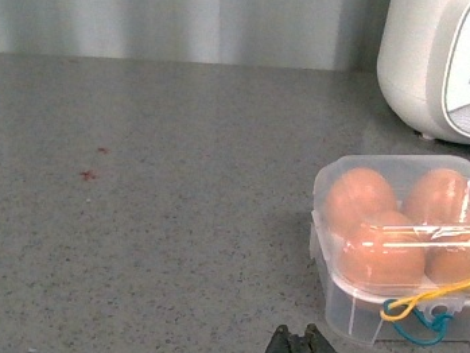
the egg located at (362, 193) width, estimated	3.8 cm
farther from lens, the box or the egg located at (362, 193)	the egg
